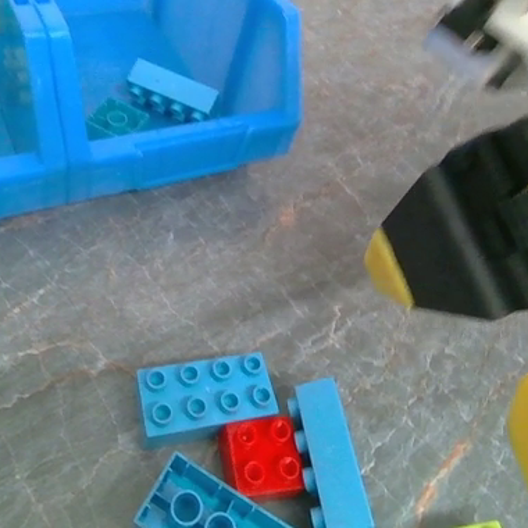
In a y-up frame laid over the photo, is the y component of the offset vector from the light blue brick at (171, 93) toward the red lego at (260, 455) positive or negative? Answer in JSON.
Answer:
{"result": "negative"}
Looking from the camera, should the label 'the light blue brick at (171, 93) is on the right of the red lego at (260, 455)' be rejected? Answer in JSON.
Answer:
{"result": "yes"}
Would a depth camera at this viewpoint give the red lego at (260, 455) a greater depth reading than the light blue brick at (171, 93)? Answer in JSON.
Answer:
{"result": "no"}
Comparing closeness to the camera, which of these claims is a mistake: the red lego at (260, 455) is nearer or the light blue brick at (171, 93) is nearer? Answer in JSON.
Answer:
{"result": "the light blue brick is nearer"}
If the screen darkens row by row starting at the top, which of the red lego at (260, 455) or the light blue brick at (171, 93) goes dark first? Answer in JSON.
Answer:
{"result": "the light blue brick"}
If the red lego at (260, 455) is going to bump into the light blue brick at (171, 93) by moving sideways, it has to move which way in the picture, right or left? Answer in JSON.
Answer:
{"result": "left"}
